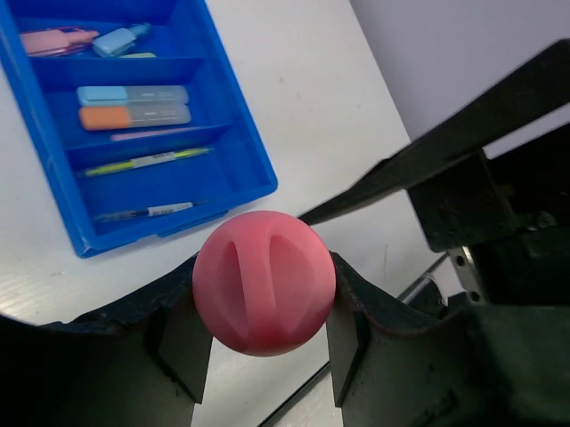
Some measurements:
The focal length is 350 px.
Hey, which is nearer the camera, the point at (150, 172) or the point at (298, 93)?

The point at (150, 172)

How far away does the point at (322, 54) sit from the point where this was shot?

627 mm

Camera-to-point at (393, 289) range?

583 mm

which is deeper the point at (403, 211) or the point at (305, 286)

The point at (403, 211)

Distance of the point at (392, 71) from the lens?

751 mm

